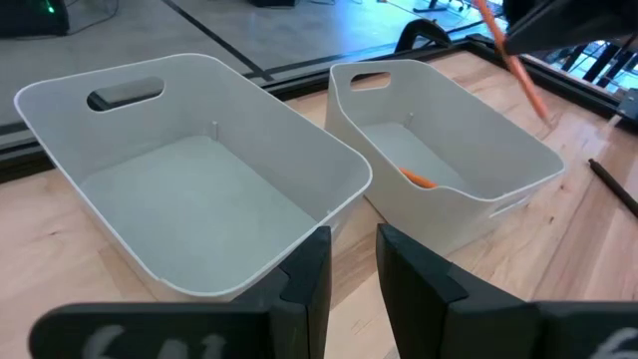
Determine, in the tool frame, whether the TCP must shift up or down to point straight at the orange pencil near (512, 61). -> Up.
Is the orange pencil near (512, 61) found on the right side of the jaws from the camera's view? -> Yes.
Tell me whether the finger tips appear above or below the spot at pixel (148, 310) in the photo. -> Above.
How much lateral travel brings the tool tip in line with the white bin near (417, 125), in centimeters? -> Right 10 cm.
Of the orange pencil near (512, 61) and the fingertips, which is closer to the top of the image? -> The orange pencil near (512, 61).
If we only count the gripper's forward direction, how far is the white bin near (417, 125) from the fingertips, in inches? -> Approx. 12 in.
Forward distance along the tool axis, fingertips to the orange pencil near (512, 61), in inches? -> Approx. 6 in.
